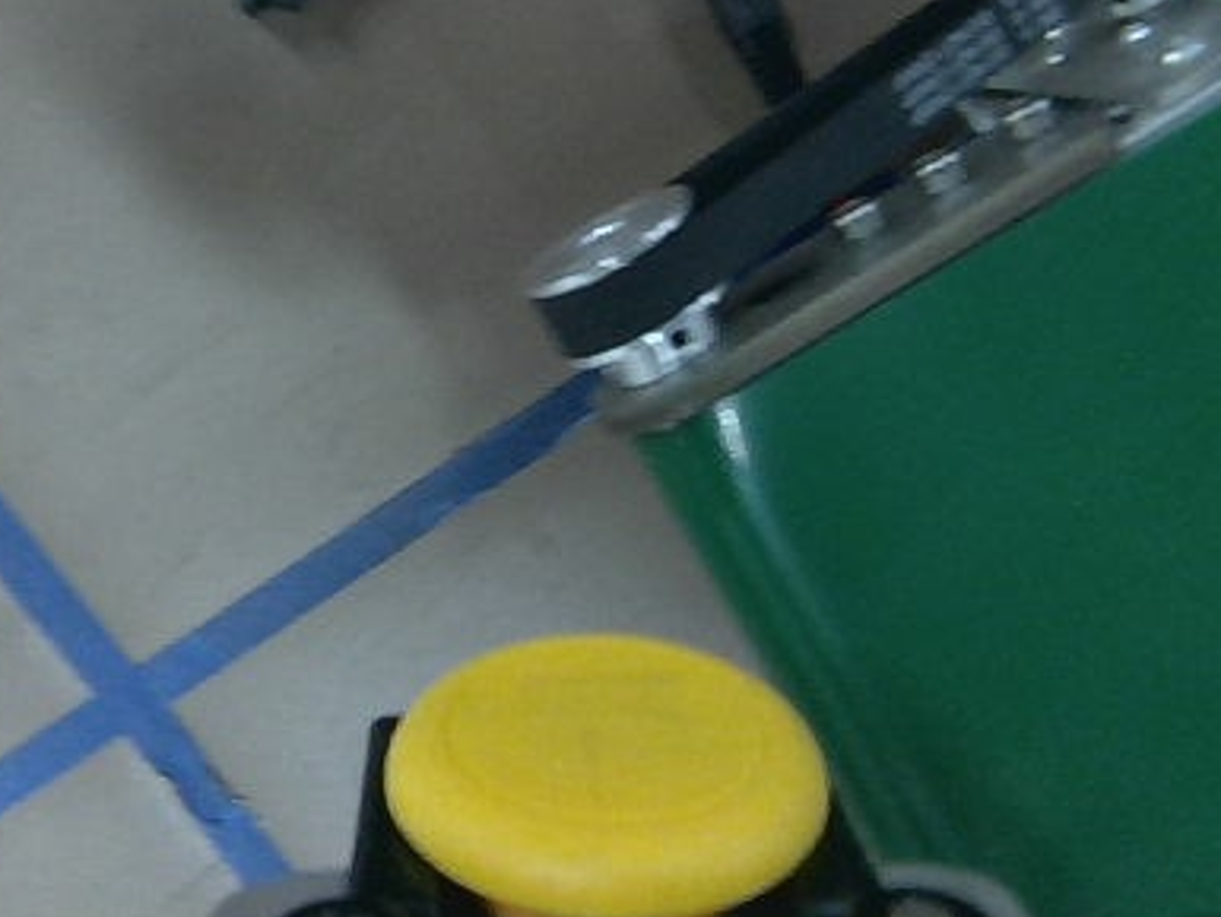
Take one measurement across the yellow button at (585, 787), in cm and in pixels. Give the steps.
Physical size ≈ 4.0 cm
Edge pixels: (398, 822), (816, 746)
Size in the image = √((816 - 398)² + (822 - 746)²) = 425 px
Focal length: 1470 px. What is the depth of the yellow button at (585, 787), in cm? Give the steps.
Depth = focal length · physical size / size in the image = 1470 · 4.0 / 425 = 13.8 cm
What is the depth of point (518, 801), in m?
0.130
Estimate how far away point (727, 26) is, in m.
0.270
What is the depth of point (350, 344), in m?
0.281
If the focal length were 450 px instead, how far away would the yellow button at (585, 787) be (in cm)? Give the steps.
Depth = focal length · physical size / size in the image = 450 · 4.0 / 425 = 4.2 cm
